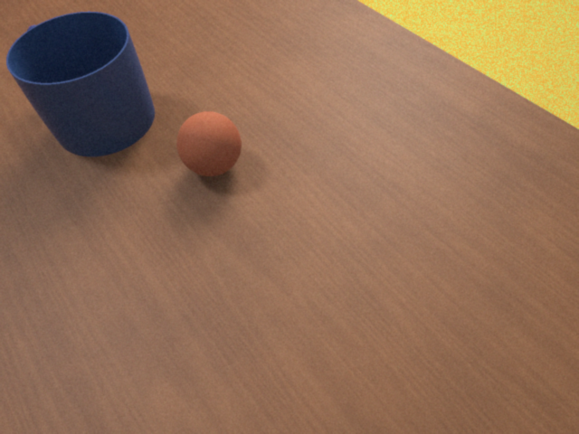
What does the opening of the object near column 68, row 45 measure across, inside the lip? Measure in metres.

~0.073 m

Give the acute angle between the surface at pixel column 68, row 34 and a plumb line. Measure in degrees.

~0 degrees

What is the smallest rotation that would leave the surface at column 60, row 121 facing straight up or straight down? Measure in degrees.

~88 degrees

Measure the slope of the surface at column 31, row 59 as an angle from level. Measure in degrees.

~90 degrees

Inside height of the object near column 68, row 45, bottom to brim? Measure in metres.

~0.057 m

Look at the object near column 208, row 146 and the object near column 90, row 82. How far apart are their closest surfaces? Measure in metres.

~0.041 m

